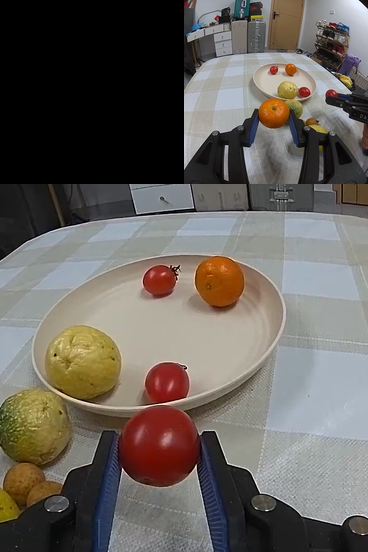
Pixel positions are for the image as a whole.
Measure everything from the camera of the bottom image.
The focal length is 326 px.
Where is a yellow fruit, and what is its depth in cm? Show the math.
Location: (83, 361)
Endpoints: (45, 356), (121, 369)
Apparent size = sqrt((121 - 45)^2 + (369 - 356)^2) = 77 px
Physical size ≈ 4.8 cm
Distance = focal length * physical size / apparent size = 326 * 4.8 / 77 = 20.3 cm
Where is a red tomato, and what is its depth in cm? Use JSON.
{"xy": [159, 446], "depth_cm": 10.6}
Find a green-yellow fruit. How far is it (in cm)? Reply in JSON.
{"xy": [33, 427], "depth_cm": 16.3}
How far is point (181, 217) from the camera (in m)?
0.49
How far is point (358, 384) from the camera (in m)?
0.19
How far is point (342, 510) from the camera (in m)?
0.13
